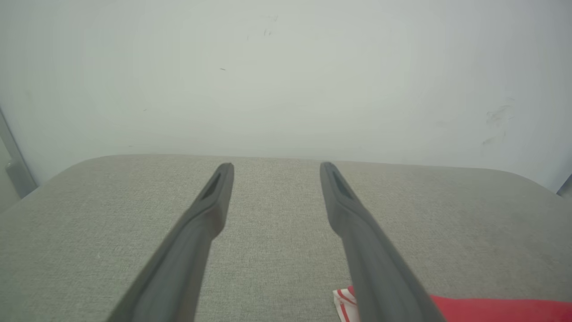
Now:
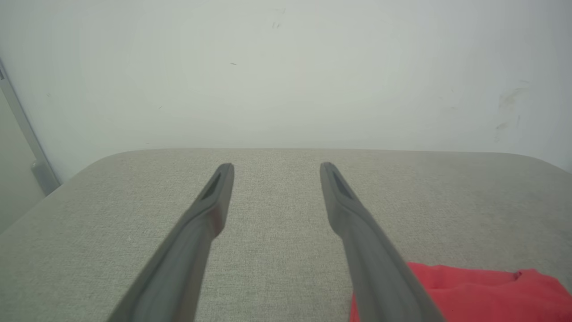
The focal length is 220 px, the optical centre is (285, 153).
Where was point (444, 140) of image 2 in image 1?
[432, 154]
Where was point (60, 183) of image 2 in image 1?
[37, 185]
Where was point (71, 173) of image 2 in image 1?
[48, 176]
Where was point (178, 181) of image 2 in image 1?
[157, 192]
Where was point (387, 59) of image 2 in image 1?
[378, 72]
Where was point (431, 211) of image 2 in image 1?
[416, 231]
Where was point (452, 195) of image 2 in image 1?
[437, 214]
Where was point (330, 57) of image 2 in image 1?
[321, 68]
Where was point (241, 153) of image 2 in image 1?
[226, 162]
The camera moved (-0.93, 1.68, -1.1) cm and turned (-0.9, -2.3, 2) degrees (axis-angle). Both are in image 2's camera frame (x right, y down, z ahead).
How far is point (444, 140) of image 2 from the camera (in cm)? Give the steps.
Same point in image 1: (432, 154)
Lens distortion: small
With the camera's turn undone = (432, 154) rotated by (0.9, 2.3, -2) degrees = (445, 145)
Disparity in y = 145 - 140 = 5 px, too small to triangulate
Depth ≈ 70.0 cm
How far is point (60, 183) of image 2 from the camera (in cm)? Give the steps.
Same point in image 1: (37, 185)
Lens distortion: too large to triangulate
Depth ≈ 70.0 cm
